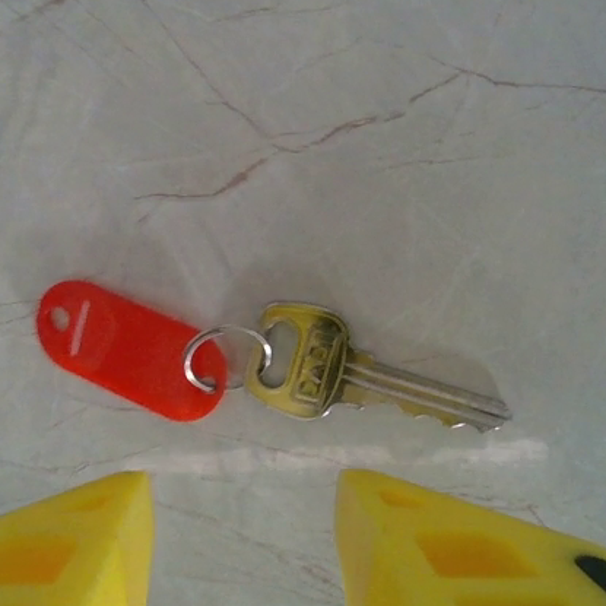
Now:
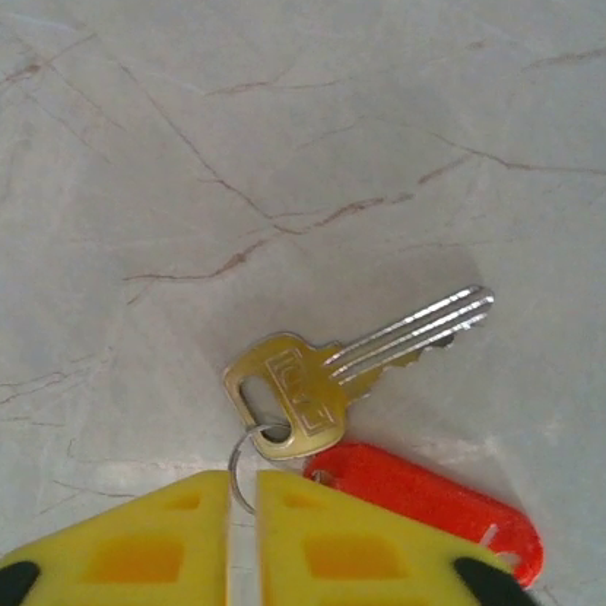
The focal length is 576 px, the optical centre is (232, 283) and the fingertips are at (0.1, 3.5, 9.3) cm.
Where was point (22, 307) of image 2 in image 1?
[42, 225]
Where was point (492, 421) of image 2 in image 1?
[481, 336]
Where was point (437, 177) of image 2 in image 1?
[427, 95]
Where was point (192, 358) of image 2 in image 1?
[195, 273]
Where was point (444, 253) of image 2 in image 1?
[434, 169]
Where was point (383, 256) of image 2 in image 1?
[375, 173]
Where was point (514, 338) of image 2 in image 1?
[501, 252]
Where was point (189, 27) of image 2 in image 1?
out of view
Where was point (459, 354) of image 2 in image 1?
[447, 267]
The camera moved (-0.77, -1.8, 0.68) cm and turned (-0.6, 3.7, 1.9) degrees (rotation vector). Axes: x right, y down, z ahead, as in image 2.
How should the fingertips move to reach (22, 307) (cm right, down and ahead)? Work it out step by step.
In image 1: (42, 225)
Lens distortion: small
With the camera's turn undone = (42, 225) rotated by (0.6, -3.7, -1.9) degrees = (-2, 225)
Parallax in y = 225 - 307 = -82 px
Pixels from centre = 225 - 283 = -58 px
Depth = (focal length × move down - pixels from centre × move ahead) / parallax = (576 × (-1.8) - (-58) × 0.68) / (-82) = (-1036.8 - (-39.44)) / (-82) = -997.36 / (-82) = 12.2 cm
Right of the camera = (x - centre x) × depth / focal length = (22 - 232) × 12.2 / 576 = -4.4 cm
Down from the camera = (y - centre y) × depth / focal length = (307 - 283) × 12.2 / 576 = 0.5 cm
Offset = (right, down, depth) - fingertips = (-4.4, 0.5, 12.2) - (0.1, 3.5, 9.3) = (-4.5, -3.0, 2.9) cm
Between the fingers? no
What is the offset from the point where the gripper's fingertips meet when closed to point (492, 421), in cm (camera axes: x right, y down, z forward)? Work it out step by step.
In image 1: (481, 336)
Lens distortion: small
With the camera's turn undone = (481, 336) rotated by (0.6, -3.7, -1.9) degrees = (439, 321)
Parallax in y = 321 - 421 = -100 px
Pixels from centre = 321 - 283 = 38 px
Depth = (focal length × move down - pixels from centre × move ahead) / parallax = (576 × (-1.8) - 38 × 0.68) / (-100) = (-1036.8 - 25.84) / (-100) = -1062.64 / (-100) = 10.6 cm
Right of the camera = (x - centre x) × depth / focal length = (492 - 232) × 10.6 / 576 = 4.8 cm
Down from the camera = (y - centre y) × depth / focal length = (421 - 283) × 10.6 / 576 = 2.5 cm
Offset = (right, down, depth) - fingertips = (4.8, 2.5, 10.6) - (0.1, 3.5, 9.3) = (4.7, -1.0, 1.3) cm
Between the fingers? no
